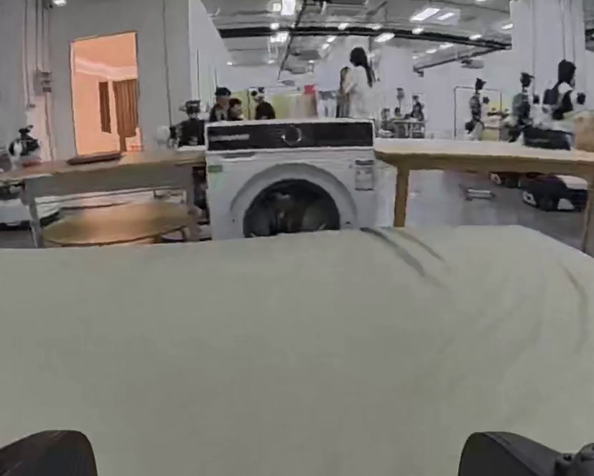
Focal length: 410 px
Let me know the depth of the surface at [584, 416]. Approximately 33.6 centimeters
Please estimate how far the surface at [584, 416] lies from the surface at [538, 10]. Approximately 688.1 centimeters
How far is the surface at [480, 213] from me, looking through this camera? Approximately 372.1 centimeters
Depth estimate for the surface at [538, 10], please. Approximately 500.1 centimeters
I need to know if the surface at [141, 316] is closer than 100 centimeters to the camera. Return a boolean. True
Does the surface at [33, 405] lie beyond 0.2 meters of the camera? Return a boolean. True
